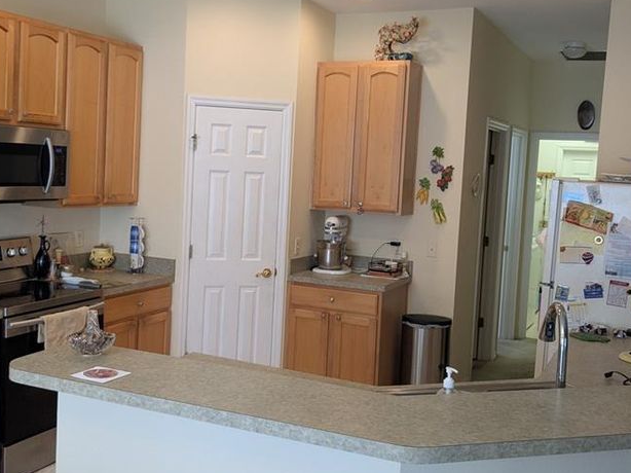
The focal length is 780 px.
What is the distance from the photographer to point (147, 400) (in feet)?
6.74

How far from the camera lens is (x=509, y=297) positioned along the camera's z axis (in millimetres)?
7766

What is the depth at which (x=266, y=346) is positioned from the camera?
526cm

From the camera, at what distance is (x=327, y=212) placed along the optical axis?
18.9ft

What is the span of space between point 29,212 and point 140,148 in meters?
0.85

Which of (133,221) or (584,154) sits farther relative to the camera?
(584,154)

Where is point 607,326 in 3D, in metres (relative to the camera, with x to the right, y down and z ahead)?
(1.56, 0.48, 4.24)

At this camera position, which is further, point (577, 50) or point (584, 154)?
point (584, 154)

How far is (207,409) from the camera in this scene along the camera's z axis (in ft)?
6.51

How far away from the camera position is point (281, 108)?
204 inches

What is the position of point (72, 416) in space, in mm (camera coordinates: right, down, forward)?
(-744, 552, 2357)

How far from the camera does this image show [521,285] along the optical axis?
7842 millimetres

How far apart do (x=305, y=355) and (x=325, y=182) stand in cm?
121

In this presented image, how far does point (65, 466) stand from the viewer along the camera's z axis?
7.81 feet

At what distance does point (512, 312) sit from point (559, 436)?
6.09m

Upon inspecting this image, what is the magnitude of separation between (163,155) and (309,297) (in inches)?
53.1

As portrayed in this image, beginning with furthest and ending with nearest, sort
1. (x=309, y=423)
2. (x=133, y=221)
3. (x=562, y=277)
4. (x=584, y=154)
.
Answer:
(x=584, y=154)
(x=133, y=221)
(x=562, y=277)
(x=309, y=423)

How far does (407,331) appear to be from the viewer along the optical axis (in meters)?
5.33

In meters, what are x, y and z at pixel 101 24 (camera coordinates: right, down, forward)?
(-1.43, -1.42, 5.13)

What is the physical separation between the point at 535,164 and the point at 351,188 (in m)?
2.94

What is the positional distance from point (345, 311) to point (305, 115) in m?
1.36

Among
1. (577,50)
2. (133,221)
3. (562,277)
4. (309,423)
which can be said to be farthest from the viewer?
(577,50)

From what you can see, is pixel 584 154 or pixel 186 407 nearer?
pixel 186 407
